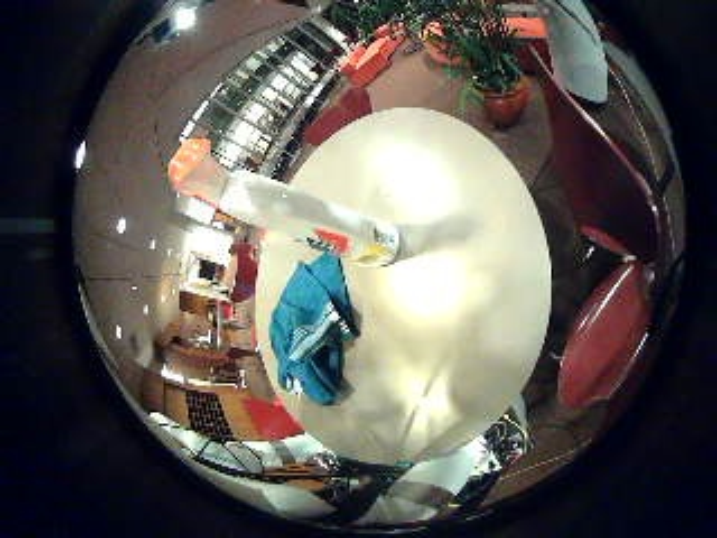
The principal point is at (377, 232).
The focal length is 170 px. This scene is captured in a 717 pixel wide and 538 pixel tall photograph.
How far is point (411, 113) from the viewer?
351 mm

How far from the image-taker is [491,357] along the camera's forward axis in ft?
0.427

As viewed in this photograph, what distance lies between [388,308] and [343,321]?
7.5cm

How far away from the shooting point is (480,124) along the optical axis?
3.588 feet

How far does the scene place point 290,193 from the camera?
0.451 ft

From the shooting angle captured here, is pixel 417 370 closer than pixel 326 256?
Yes

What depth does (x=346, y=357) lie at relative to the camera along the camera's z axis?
0.781 feet

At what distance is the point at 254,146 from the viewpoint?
3.914 m

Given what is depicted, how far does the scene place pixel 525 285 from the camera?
0.139m

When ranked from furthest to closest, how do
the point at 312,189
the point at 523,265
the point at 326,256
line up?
1. the point at 312,189
2. the point at 326,256
3. the point at 523,265

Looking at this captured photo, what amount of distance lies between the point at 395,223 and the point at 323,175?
343 millimetres

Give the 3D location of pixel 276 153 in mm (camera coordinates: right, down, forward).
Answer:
(-3156, -2032, 4314)

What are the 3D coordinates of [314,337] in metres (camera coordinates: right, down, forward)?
(-0.105, 0.178, 0.218)

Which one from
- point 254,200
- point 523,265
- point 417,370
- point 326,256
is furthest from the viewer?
point 326,256

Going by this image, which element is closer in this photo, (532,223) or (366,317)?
(532,223)

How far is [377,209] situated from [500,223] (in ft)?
0.660

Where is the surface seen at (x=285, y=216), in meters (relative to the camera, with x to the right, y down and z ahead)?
(-0.082, -0.005, 0.131)

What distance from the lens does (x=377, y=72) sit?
2.912 metres

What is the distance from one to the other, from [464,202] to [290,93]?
6440 mm

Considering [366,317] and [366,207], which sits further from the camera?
[366,207]

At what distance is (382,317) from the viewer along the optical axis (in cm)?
22.9

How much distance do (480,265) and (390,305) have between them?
0.134m

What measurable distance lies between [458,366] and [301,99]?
21.064ft
